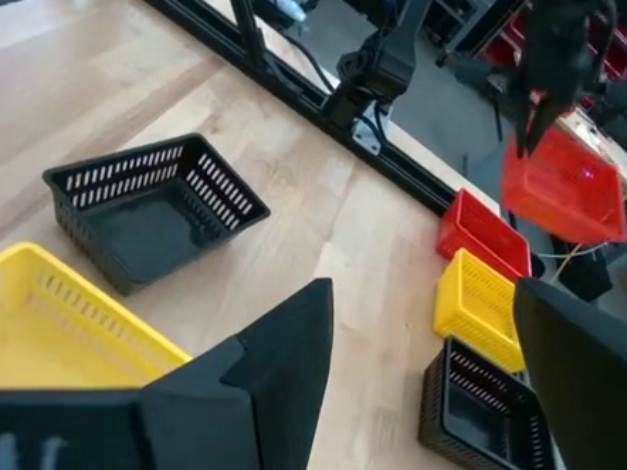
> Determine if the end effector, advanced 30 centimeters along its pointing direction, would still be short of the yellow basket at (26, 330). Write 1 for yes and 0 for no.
0
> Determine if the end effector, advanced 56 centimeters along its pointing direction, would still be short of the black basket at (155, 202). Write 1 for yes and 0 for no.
0
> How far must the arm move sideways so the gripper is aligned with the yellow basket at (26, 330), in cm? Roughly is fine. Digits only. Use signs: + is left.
+25
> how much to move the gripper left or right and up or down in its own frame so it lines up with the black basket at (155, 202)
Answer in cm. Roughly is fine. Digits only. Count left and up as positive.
[+22, -8]
